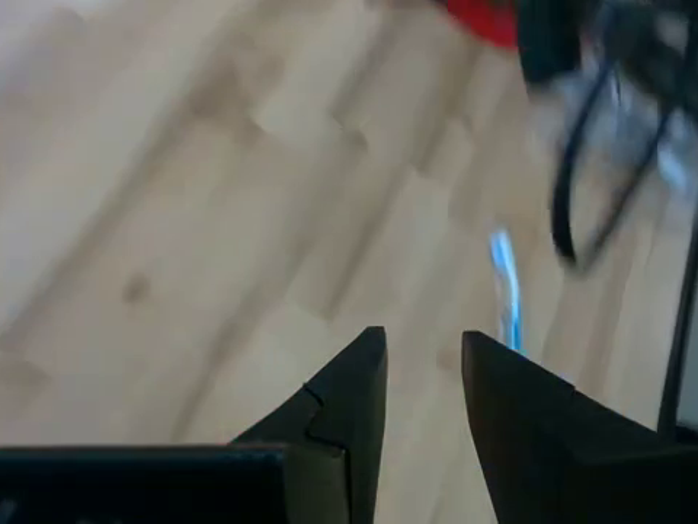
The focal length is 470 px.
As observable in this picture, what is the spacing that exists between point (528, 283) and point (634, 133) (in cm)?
23.6

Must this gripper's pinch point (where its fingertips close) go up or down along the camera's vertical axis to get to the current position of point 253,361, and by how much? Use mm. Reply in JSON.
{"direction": "down", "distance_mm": 49}

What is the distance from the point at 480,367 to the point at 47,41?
1.283 feet

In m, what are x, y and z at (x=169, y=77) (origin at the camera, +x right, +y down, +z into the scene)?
(-0.135, -0.139, 0.365)

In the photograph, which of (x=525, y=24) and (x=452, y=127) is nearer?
(x=525, y=24)

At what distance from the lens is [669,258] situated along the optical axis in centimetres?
47.6

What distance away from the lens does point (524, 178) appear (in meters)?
0.444

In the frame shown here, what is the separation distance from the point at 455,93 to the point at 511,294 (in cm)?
19.8

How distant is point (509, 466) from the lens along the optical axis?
0.075 m

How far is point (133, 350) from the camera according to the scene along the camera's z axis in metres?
0.310

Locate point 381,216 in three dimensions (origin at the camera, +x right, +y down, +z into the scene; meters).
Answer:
(0.028, -0.037, 0.388)

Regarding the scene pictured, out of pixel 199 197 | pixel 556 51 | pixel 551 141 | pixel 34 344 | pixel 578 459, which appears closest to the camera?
pixel 578 459

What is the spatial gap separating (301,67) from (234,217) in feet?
0.483

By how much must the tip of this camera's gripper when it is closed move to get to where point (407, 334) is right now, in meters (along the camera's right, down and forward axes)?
(0.029, 0.037, 0.259)

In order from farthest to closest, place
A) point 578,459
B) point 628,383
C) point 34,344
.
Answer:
1. point 628,383
2. point 34,344
3. point 578,459

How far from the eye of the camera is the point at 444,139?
427mm

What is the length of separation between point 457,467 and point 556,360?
0.435 feet

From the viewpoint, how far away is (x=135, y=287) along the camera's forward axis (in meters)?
0.320

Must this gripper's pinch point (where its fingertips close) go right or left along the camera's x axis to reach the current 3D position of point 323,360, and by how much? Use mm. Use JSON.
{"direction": "left", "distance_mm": 36}

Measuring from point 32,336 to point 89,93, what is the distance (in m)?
0.171

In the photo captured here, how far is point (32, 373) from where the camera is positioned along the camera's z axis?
0.291 meters

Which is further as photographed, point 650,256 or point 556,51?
point 650,256

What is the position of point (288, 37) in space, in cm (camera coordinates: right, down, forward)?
(-5.1, -19.1, 40.6)

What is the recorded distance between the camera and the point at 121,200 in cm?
33.2

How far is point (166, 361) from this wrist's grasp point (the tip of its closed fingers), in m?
0.250

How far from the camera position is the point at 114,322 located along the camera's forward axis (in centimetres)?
31.1

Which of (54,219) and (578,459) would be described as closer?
(578,459)
